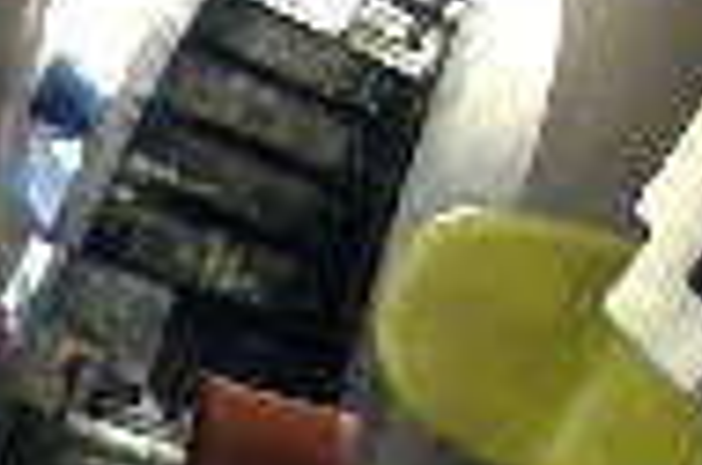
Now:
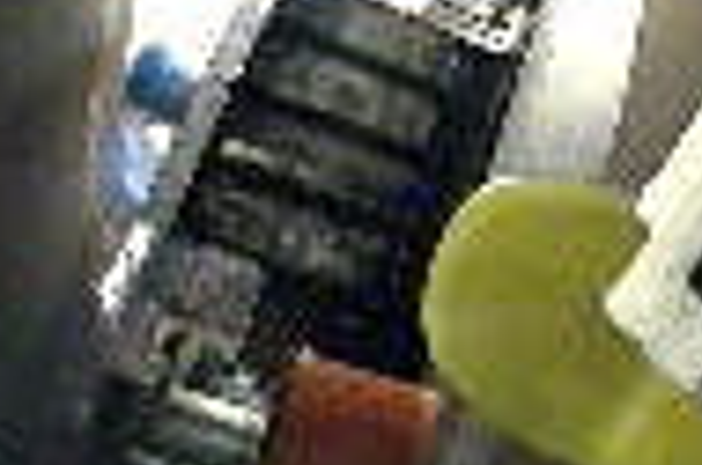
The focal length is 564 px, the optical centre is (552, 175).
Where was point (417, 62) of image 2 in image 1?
[331, 83]
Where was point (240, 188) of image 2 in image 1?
[147, 206]
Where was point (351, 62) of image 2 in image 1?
[264, 80]
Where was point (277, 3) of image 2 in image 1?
[193, 18]
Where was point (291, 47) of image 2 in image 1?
[205, 64]
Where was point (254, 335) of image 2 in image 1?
[166, 358]
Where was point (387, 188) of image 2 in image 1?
[297, 209]
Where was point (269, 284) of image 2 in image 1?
[177, 306]
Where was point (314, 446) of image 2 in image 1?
out of view
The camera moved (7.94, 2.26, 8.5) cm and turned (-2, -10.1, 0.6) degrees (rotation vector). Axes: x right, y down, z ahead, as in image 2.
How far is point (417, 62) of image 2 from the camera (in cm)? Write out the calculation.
Match in image 1: (331, 83)
Lens distortion: too large to triangulate
Estimated depth ≈ 364.9 cm
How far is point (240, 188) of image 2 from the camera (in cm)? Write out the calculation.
Match in image 1: (147, 206)
Lens distortion: too large to triangulate
Estimated depth ≈ 331.6 cm
